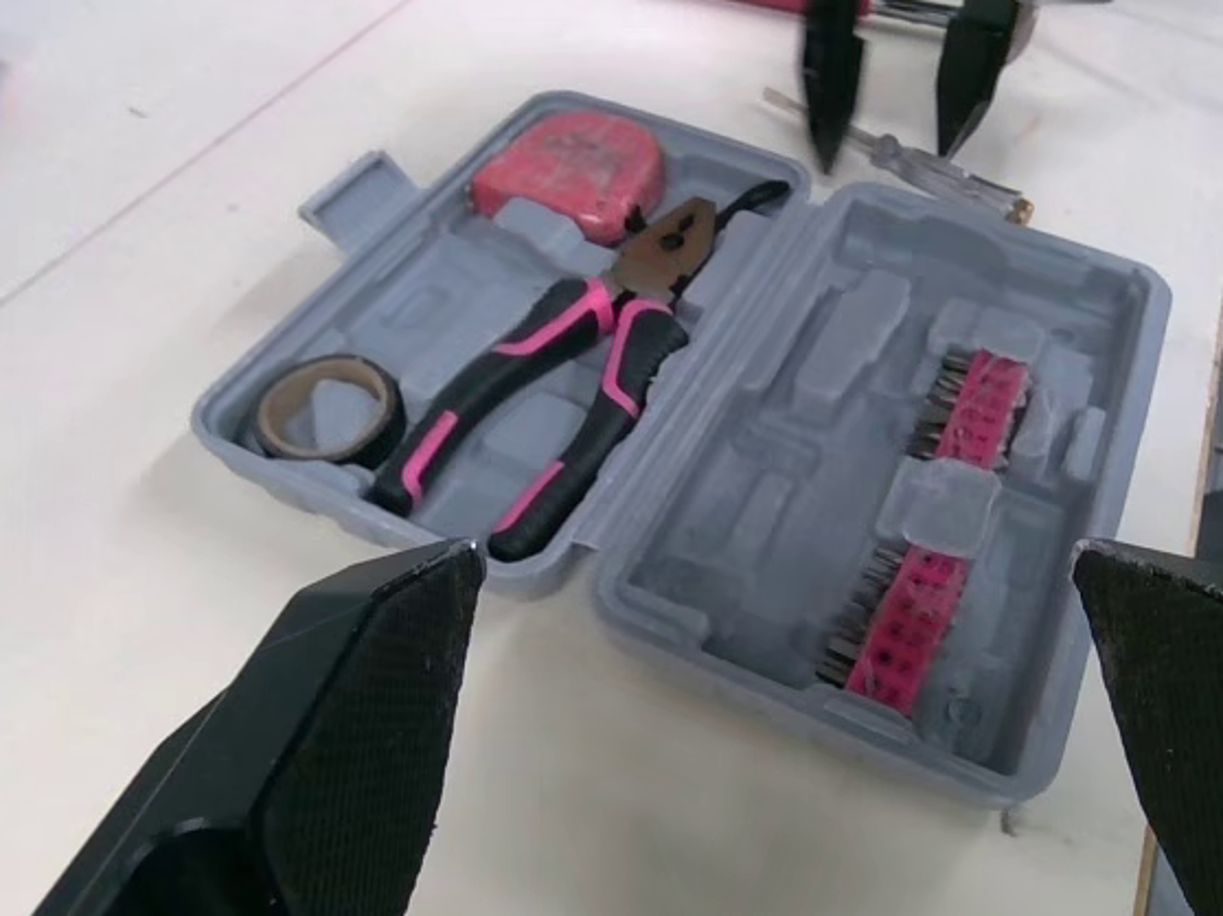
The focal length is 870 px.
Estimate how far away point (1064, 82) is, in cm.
38.7
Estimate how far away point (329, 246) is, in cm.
30.9
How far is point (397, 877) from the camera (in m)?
0.075
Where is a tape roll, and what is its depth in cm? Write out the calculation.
Pixel: (286, 399)
Edge pixels: (259, 400), (403, 416)
Span in the image = sqrt((403 - 259)^2 + (416 - 400)^2) = 145 px
True span ≈ 4.2 cm
Distance from the camera = focal length * true span / span in the image = 870 * 4.2 / 145 = 25.2 cm
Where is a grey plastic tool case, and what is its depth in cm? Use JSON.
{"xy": [748, 502], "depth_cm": 24.3}
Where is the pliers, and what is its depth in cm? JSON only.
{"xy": [625, 305], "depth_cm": 27.3}
